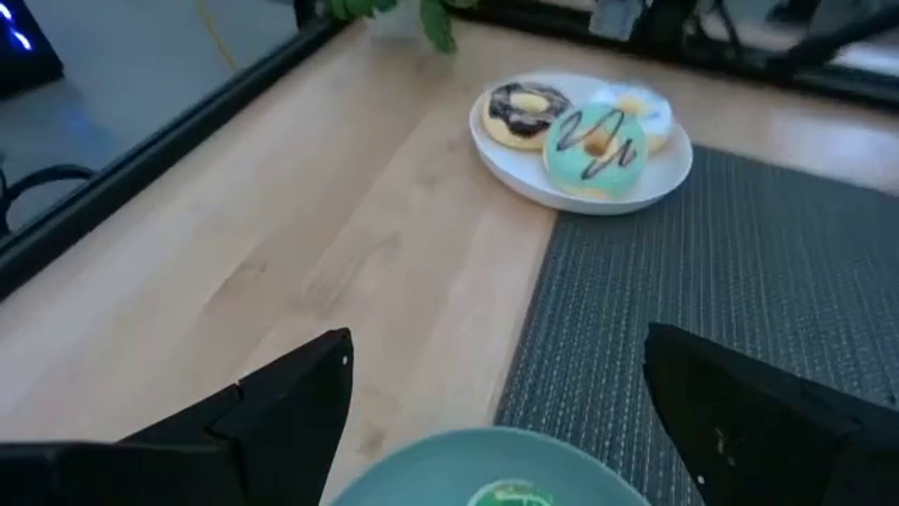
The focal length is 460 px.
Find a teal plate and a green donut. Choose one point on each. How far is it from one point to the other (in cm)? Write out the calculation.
Teal plate: pixel (431, 475), depth ≈ 23.3 cm
Green donut: pixel (594, 146), depth ≈ 36.1 cm
Difference in the image plane ≈ 23.5 cm
Depth difference = 36.1 - 23.3 = 12.8 cm
Distance = √(difference in the image plane² + depth difference²) = √(23.5² + 12.8²) = 26.8 cm
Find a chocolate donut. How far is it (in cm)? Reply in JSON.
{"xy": [516, 125], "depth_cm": 39.0}
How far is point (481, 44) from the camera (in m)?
0.553
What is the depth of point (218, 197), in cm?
35.7
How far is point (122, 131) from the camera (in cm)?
167.3
